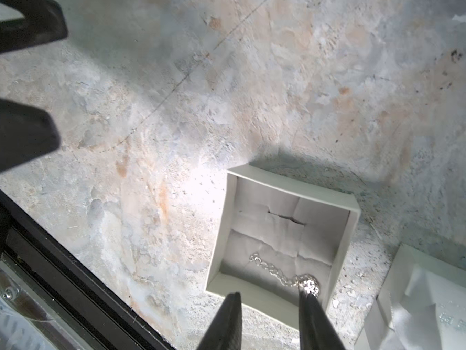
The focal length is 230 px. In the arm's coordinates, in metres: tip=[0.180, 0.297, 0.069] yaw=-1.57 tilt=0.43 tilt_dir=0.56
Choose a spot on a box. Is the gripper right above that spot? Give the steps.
Box: pixel (292, 220)
Spot straight below the gripper: (288, 245)
Offset right in the picture ≈ 0.003 m
Offset up in the picture ≈ 0.016 m
Picture right, in the arm's axes = (cos(yaw), sin(yaw)) = (cos(-1.57), sin(-1.57)) = (0.001, -1.000)
Picture up, in the arm's axes = (-sin(yaw), cos(yaw)) = (1.000, 0.001)
Move = offset right × picture right + offset up × picture up = 0.003 × (0.001, -1.000) + 0.016 × (1.000, 0.001) = (0.016, -0.003) m
Target = tip + move = (0.180, 0.297) + (0.016, -0.003) = (0.196, 0.294) m
Distance to move = √(0.016² + (-0.003)²) = 0.016 m
Lined up (within 0.02 m)? 0.016 < 0.02, so yes
